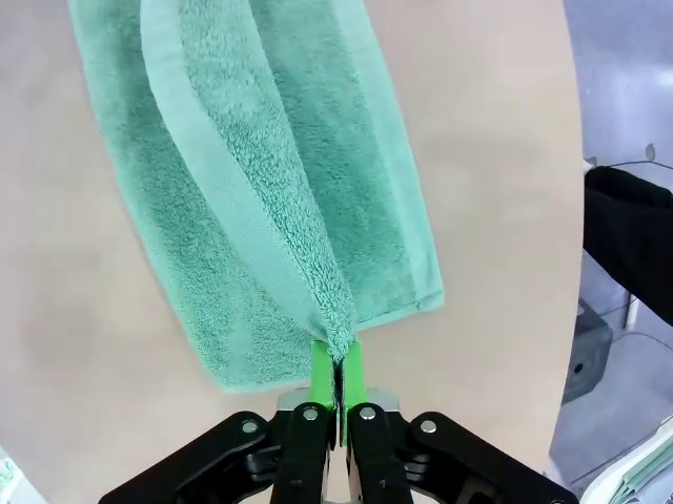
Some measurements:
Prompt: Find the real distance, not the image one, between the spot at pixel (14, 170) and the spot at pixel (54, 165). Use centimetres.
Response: 3.9 centimetres

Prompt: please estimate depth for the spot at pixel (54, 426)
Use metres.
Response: 0.252 metres

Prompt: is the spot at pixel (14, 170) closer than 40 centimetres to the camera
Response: Yes

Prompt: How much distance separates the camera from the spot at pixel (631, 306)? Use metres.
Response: 1.378 metres

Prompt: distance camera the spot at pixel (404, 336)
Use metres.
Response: 0.262 metres

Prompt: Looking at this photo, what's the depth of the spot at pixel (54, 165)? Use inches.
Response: 7.5 inches

